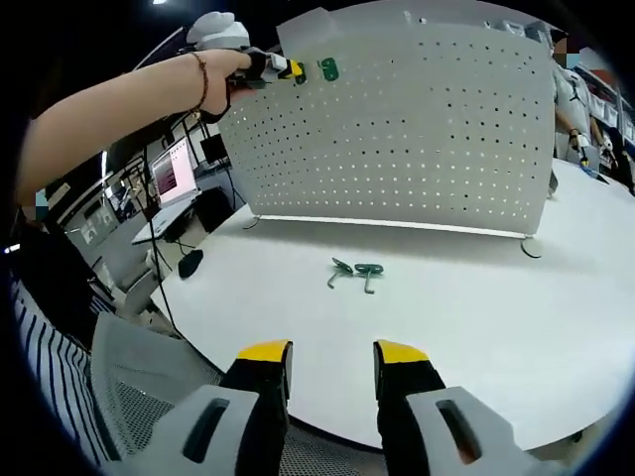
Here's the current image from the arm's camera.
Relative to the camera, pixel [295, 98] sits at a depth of 319 mm.
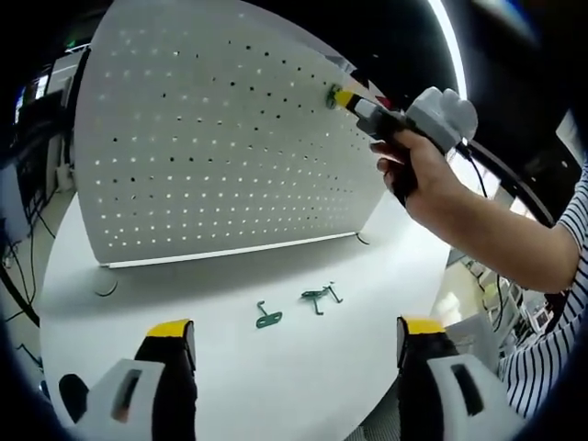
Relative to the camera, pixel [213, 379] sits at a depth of 169 mm.
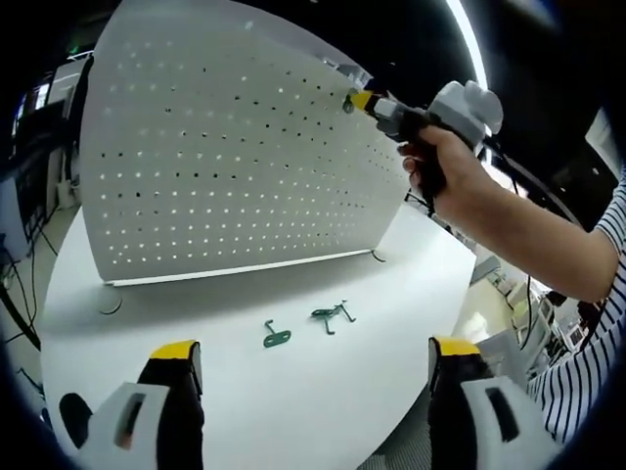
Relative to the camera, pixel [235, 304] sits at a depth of 304 mm.
